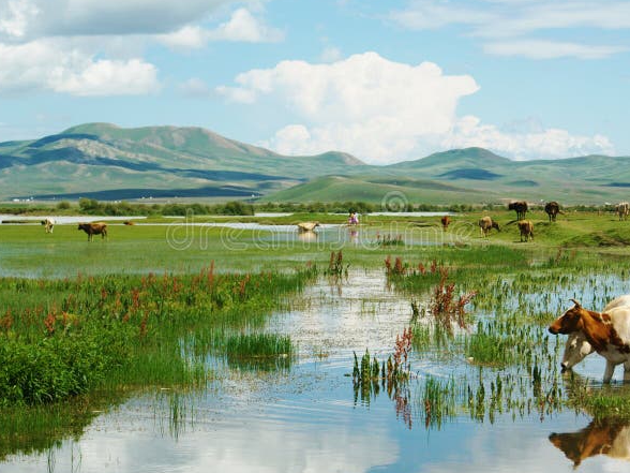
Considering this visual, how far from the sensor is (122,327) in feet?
73.3

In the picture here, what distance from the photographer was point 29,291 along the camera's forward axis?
105 feet

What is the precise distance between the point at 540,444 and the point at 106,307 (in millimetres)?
14892

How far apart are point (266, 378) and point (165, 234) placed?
6015 cm

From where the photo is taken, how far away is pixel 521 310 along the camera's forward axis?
28.6m

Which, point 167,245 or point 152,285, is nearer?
point 152,285

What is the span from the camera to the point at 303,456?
44.5ft

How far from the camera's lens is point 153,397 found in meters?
17.3

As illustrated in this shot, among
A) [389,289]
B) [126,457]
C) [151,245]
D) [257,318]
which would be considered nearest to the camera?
[126,457]

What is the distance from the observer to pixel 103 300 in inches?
1039

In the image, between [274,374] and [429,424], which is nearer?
[429,424]

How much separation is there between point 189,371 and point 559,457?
27.8 feet

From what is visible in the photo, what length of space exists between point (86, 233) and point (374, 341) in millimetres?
56979

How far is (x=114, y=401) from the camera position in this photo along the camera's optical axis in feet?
55.6

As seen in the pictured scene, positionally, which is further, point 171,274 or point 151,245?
point 151,245

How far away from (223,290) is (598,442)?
1848 centimetres

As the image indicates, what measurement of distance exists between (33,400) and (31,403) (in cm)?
9

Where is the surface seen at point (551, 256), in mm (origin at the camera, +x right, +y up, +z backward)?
(14586, -1258, -53886)

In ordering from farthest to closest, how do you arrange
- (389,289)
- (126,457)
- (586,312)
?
1. (389,289)
2. (586,312)
3. (126,457)

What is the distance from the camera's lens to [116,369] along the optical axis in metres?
18.7

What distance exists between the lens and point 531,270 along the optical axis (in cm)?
4376

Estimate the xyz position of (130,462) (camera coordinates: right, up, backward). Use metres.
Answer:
(-2.79, -3.41, -13.32)

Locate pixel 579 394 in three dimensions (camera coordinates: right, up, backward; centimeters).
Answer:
(505, -301, -1674)
